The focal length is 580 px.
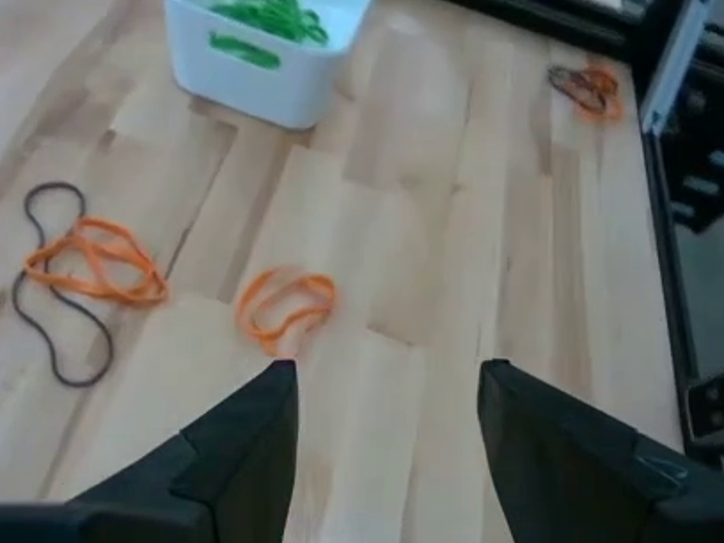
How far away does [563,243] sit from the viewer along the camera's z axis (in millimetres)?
472

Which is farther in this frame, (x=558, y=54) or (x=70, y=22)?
(x=558, y=54)

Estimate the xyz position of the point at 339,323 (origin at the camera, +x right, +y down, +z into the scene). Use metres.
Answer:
(-0.015, 0.034, 0.377)

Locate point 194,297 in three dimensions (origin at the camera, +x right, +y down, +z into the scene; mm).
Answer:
(-106, 16, 360)

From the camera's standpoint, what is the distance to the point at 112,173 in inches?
15.60

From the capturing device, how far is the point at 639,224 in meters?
0.510

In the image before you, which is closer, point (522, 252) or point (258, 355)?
point (258, 355)

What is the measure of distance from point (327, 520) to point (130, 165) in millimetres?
273

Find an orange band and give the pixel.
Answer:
(284, 302)

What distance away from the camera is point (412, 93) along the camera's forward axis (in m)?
0.530

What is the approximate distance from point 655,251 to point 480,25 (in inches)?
11.83

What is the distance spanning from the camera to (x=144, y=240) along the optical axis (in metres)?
0.373

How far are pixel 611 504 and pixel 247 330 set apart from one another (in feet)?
1.009

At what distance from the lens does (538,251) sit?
46.1 centimetres

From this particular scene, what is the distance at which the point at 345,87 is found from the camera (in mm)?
510

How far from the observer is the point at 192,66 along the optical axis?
0.435m

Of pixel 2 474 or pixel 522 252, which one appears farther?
pixel 522 252

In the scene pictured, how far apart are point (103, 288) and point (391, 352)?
185 mm
